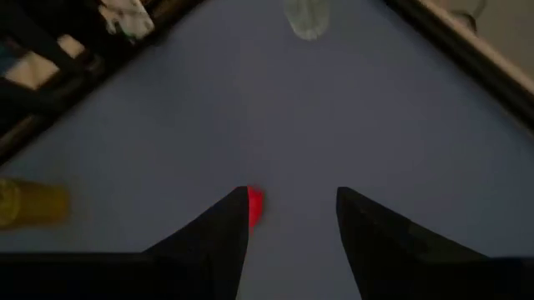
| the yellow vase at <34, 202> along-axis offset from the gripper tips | 23.2 centimeters |
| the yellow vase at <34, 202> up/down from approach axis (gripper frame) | down: 14.5 centimeters |
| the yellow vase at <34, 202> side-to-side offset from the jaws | left: 34.2 centimeters |
